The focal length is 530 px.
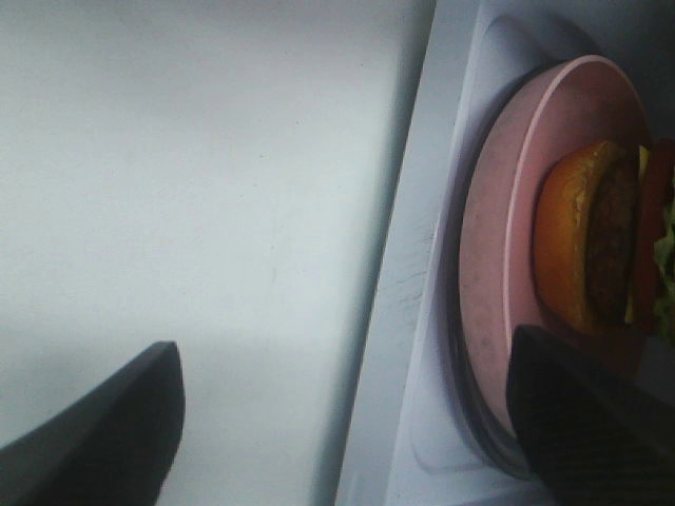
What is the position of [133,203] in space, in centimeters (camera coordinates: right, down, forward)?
(-7.2, -1.0, 18.7)

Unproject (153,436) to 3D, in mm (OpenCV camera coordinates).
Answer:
(-37, 41, 107)

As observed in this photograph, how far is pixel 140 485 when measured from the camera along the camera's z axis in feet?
0.337

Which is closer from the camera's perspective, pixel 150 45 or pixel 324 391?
pixel 150 45

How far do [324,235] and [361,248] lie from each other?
26mm

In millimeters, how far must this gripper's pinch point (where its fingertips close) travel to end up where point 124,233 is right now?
104

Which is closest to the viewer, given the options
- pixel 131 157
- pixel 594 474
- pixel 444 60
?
pixel 594 474

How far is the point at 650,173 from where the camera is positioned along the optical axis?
267mm

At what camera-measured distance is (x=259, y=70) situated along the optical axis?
21.7cm

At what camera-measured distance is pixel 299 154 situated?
0.236 meters

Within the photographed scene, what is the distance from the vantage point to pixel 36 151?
164mm

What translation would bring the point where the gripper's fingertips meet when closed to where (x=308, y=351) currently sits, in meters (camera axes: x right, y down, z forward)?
(-0.014, 0.025, 0.132)

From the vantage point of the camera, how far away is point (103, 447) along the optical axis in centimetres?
8.4

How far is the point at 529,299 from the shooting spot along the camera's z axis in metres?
0.288

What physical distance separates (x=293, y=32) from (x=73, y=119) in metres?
0.100

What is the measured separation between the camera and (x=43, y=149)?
0.543ft

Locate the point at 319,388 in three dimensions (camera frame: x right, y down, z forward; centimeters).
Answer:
(-0.9, 7.6, 26.0)

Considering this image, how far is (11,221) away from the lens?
0.162 m

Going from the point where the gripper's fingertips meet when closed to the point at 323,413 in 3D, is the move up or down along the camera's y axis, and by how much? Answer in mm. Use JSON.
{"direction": "down", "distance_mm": 59}

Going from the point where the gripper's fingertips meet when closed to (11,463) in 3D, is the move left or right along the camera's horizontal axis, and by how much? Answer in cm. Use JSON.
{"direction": "left", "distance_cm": 4.0}

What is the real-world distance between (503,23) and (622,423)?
0.239 metres

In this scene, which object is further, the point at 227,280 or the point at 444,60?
the point at 444,60

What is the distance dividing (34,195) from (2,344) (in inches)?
1.84

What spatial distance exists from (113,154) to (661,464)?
17.2cm

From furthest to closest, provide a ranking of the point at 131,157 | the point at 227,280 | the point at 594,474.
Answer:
the point at 227,280, the point at 131,157, the point at 594,474

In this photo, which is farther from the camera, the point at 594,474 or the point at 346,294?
the point at 346,294

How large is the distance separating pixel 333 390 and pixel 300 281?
63 mm
